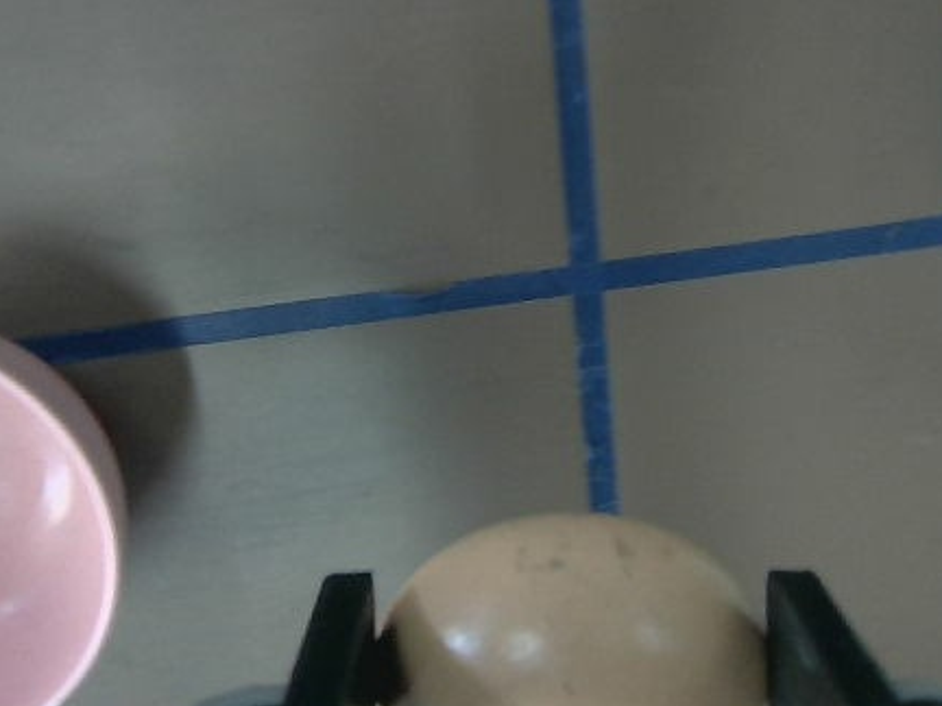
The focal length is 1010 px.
### Range to the egg seen at [563, 650]?
About 143 millimetres from the camera.

### Determine the left-right offset of the egg seen at [563, 650] from the fingertips.
Close to 2 millimetres left.

